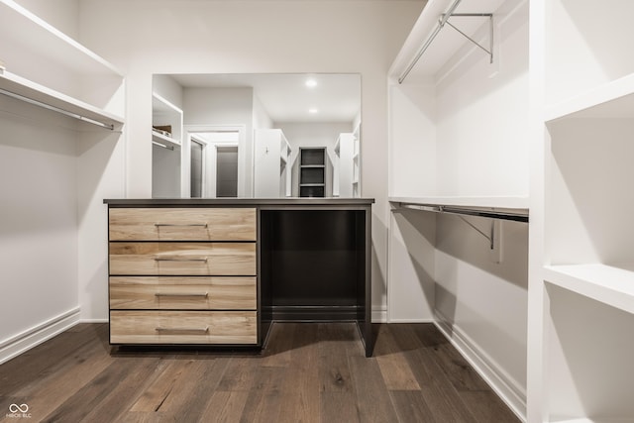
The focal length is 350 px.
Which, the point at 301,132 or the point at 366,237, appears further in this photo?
the point at 301,132

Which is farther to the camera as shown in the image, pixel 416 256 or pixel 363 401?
pixel 416 256

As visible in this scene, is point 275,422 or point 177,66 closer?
point 275,422

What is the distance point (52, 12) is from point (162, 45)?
60cm

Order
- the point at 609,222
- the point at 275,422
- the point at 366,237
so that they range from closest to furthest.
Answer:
the point at 609,222 → the point at 275,422 → the point at 366,237

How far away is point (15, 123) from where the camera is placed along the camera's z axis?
178cm

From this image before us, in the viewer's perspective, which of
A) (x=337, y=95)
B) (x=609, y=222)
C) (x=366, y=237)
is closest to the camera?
(x=609, y=222)

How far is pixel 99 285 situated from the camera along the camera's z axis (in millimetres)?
2316

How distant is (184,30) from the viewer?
2.29 meters

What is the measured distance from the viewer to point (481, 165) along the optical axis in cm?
166

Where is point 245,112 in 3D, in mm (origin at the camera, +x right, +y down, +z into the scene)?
(-464, -640, 2277)

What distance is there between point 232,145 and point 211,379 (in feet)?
4.51

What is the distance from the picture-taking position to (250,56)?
90.4 inches

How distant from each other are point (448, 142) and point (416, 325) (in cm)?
117

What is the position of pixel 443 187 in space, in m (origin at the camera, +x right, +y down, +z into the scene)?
(0.78, -0.15, 2.17)

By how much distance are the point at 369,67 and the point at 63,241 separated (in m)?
2.21

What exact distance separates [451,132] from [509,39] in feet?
2.18

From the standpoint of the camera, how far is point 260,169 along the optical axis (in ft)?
7.43

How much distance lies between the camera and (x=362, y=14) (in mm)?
2283

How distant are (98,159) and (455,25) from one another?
7.28 ft

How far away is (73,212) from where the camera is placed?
226cm

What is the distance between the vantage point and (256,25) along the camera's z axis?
7.52ft

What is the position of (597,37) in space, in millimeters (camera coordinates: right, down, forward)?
(559, -347, 701)
